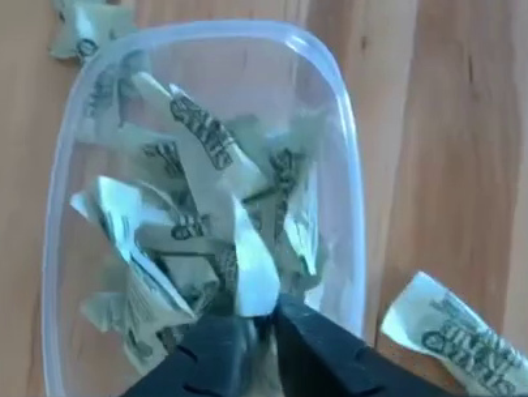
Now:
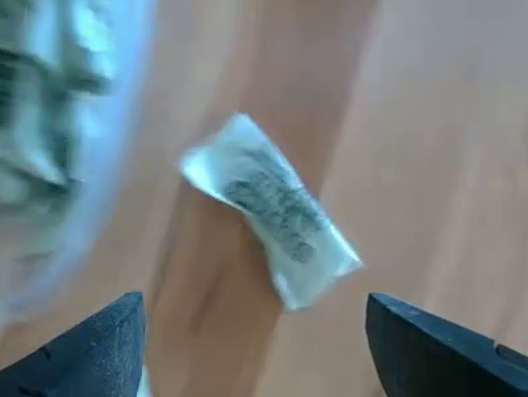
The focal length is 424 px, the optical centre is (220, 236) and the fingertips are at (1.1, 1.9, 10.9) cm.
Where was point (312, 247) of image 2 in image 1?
[511, 383]
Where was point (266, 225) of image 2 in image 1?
[460, 366]
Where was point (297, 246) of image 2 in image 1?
[495, 383]
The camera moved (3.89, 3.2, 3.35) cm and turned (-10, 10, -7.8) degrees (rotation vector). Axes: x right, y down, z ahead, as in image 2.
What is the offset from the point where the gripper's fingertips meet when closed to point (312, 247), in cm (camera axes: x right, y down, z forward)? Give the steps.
Same point in image 1: (511, 383)
Lens distortion: small
Corrected for the turn = (511, 383) rotated by (10, -10, 7.8) degrees = (388, 323)
Disparity in x = 388 − 312 = 76 px
Pixels from centre = 388 − 220 = 168 px
Depth = (focal length × move right − pixels from centre × move ahead) ÷ disparity = (424 × 3.89 − 168 × 3.35) ÷ 76 = (1649.36 − 562.8) ÷ 76 = 1086.56 ÷ 76 = 14.3 cm
Right of the camera = (x − centre x) × depth ÷ focal length = (312 − 220) × 14.3 ÷ 424 = 3.1 cm
Down from the camera = (y − centre y) × depth ÷ focal length = (247 − 236) × 14.3 ÷ 424 = 0.4 cm
From the fingertips = (right, down, depth) − fingertips = (3.1, 0.4, 14.3) − (1.1, 1.9, 10.9) = (2.0, -1.5, 3.4) cm
Between the fingers? no
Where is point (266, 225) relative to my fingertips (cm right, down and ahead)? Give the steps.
Same point in image 1: (460, 366)
Lens distortion: small
Corrected for the turn = (460, 366) rotated by (10, -10, 7.8) degrees = (351, 305)
Disparity in x = 351 − 266 = 85 px
Pixels from centre = 351 − 220 = 131 px
Depth = (focal length × move right − pixels from centre × move ahead) ÷ disparity = (424 × 3.89 − 131 × 3.35) ÷ 85 = (1649.36 − 438.85) ÷ 85 = 1210.51 ÷ 85 = 14.2 cm
Right of the camera = (x − centre x) × depth ÷ focal length = (266 − 220) × 14.2 ÷ 424 = 1.5 cm
Down from the camera = (y − centre y) × depth ÷ focal length = (225 − 236) × 14.2 ÷ 424 = -0.4 cm
From the fingertips = (right, down, depth) − fingertips = (1.5, -0.4, 14.2) − (1.1, 1.9, 10.9) = (0.4, -2.3, 3.3) cm
Between the fingers? no
